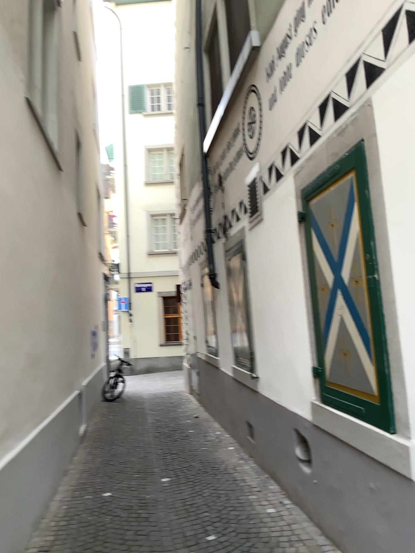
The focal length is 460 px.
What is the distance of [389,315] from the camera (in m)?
2.24

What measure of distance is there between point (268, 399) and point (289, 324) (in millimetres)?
1086

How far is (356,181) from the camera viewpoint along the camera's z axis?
2.47m

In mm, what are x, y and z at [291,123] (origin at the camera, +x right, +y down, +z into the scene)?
(620, -1129, 3430)

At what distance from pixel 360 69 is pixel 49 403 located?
153 inches

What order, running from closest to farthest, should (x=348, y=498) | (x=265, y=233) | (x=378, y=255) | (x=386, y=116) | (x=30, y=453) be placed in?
(x=386, y=116)
(x=378, y=255)
(x=348, y=498)
(x=30, y=453)
(x=265, y=233)

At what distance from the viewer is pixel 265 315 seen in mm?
4398

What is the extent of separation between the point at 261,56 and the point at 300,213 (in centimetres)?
172

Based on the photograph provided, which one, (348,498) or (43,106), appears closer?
(348,498)

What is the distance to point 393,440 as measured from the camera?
223 centimetres

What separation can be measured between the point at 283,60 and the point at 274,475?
3.59 metres

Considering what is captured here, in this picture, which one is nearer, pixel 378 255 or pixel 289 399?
pixel 378 255

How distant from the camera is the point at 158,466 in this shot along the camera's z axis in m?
4.99

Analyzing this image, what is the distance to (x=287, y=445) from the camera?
392 cm

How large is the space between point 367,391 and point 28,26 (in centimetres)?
414

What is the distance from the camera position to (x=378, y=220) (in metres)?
2.28

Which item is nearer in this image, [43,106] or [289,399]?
[289,399]

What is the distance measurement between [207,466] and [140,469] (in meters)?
0.72

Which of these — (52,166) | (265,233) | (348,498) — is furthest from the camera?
(52,166)

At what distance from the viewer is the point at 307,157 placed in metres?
3.17

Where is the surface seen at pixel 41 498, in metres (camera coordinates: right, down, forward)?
(-1.39, 1.86, 3.83)

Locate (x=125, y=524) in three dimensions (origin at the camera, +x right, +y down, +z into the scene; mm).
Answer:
(-659, 1987, 3664)

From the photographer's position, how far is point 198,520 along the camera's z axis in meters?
3.64
